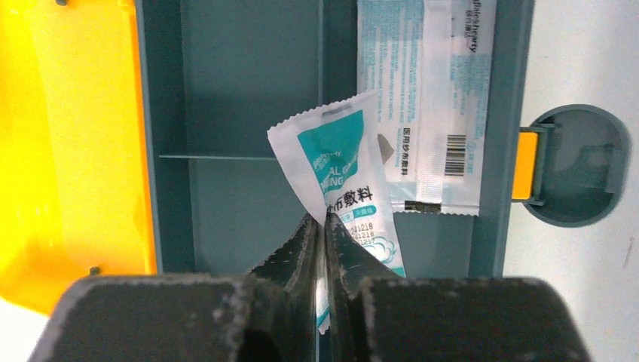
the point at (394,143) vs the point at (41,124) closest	the point at (394,143)
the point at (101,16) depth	185 mm
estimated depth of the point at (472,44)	138 mm
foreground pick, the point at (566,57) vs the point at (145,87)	the point at (145,87)
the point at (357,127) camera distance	134 mm
